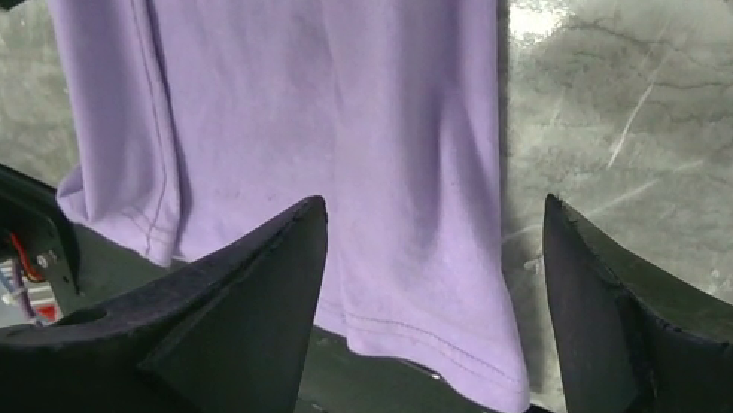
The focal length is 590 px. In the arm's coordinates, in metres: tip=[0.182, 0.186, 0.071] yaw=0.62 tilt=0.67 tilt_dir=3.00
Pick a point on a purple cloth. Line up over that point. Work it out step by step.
Purple cloth: pixel (286, 45)
Where the gripper would land: (529, 128)
Error right in the image ≈ -0.106 m
Error up in the image ≈ 0.015 m
Image right, in the arm's axes = (cos(yaw), sin(yaw)) = (cos(0.62), sin(0.62)) = (0.814, 0.581)
Image up, in the arm's axes = (-sin(yaw), cos(yaw)) = (-0.581, 0.814)
Move = error right × image right + error up × image up = -0.106 × (0.814, 0.581) + 0.015 × (-0.581, 0.814) = (-0.095, -0.049) m
New position = tip + move = (0.182, 0.186) + (-0.095, -0.049) = (0.087, 0.137) m
Length of the move = √((-0.095)² + (-0.049)²) = 0.107 m
Lined up to begin with (within 0.02 m)? 0.107 ≥ 0.02, so no
